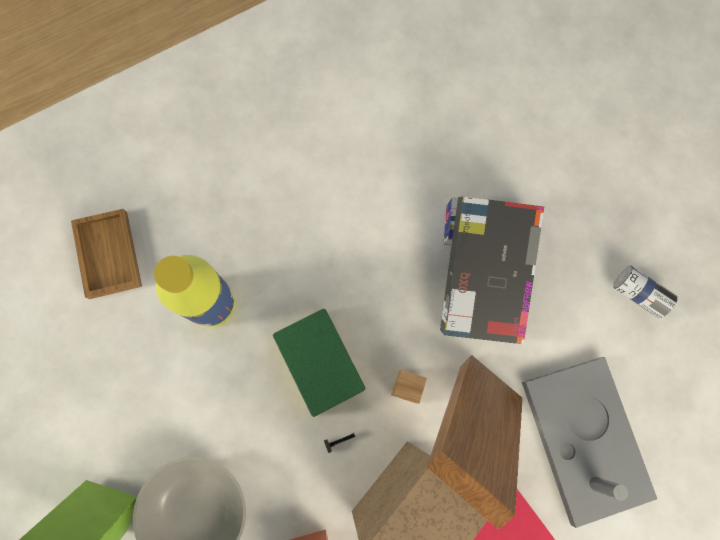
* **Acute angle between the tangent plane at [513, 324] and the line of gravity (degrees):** 73°
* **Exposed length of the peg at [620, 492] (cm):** 5.4 centimeters
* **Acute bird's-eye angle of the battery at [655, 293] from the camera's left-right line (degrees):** 35°
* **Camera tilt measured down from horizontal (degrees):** 78°
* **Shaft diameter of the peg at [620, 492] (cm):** 1.5 centimeters
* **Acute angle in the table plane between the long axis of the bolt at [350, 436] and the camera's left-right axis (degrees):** 22°
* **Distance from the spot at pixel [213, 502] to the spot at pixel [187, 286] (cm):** 26.1 centimeters
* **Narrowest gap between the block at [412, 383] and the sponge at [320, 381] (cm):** 3.1 centimeters
